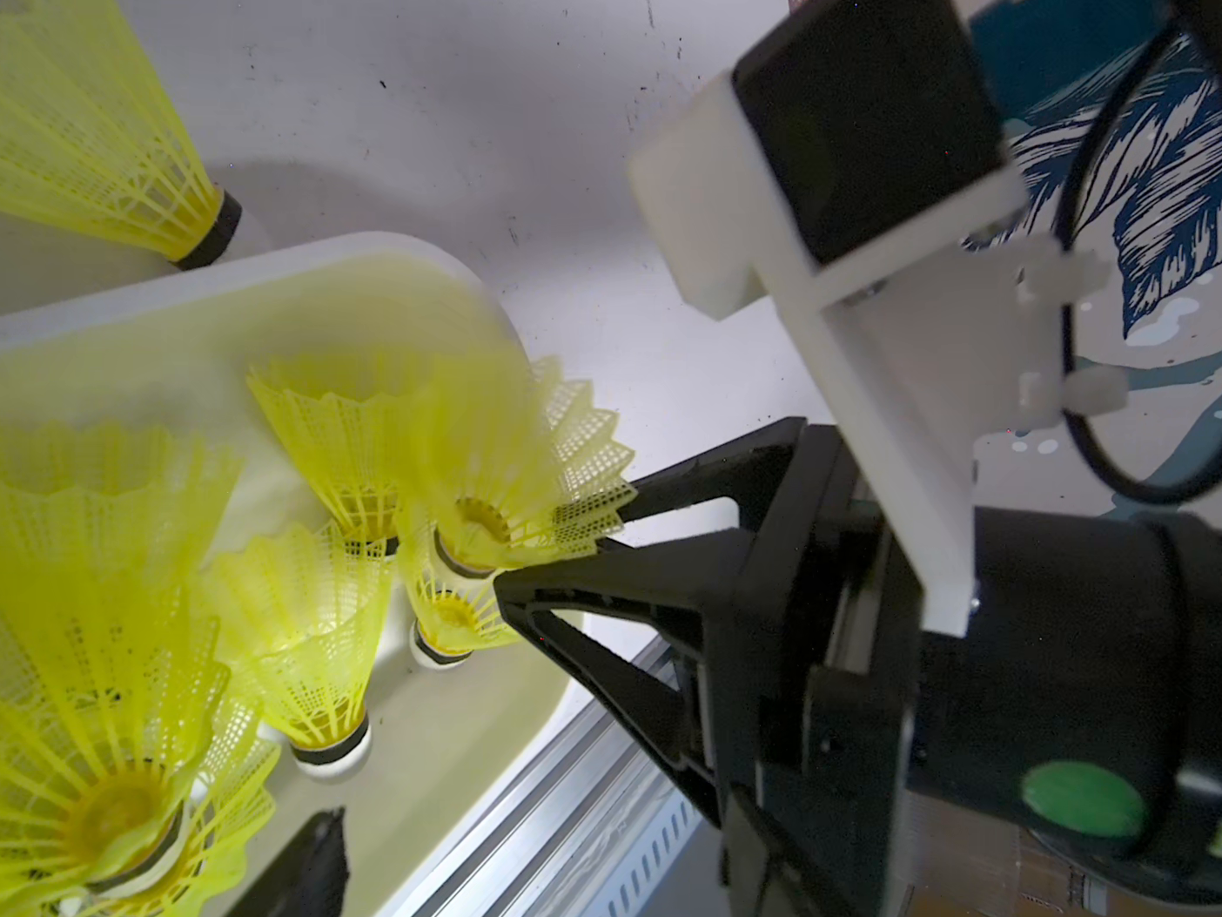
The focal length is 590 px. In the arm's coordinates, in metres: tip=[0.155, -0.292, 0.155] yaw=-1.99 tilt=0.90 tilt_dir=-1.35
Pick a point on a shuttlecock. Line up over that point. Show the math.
Shuttlecock: at (49, 133)
Going straight down, the gripper lands at: (277, 688)
Error right in the picture ~ -0.054 m
Error up in the picture ~ 0.127 m
Picture right, in the arm's axes = (cos(yaw), sin(yaw)) = (cos(-1.99), sin(-1.99)) = (-0.407, -0.913)
Picture up, in the arm's axes = (-sin(yaw), cos(yaw)) = (0.913, -0.407)
Move = error right * picture right + error up * picture up = -0.054 * (-0.407, -0.913) + 0.127 * (0.913, -0.407) = (0.138, -0.002) m
Goal = tip + move = (0.155, -0.292) + (0.138, -0.002) = (0.293, -0.294) m
Length of the move = sqrt(0.138**2 + (-0.002)**2) = 0.138 m
Lined up before the move (within 0.02 m)? 0.138 >= 0.02, so no
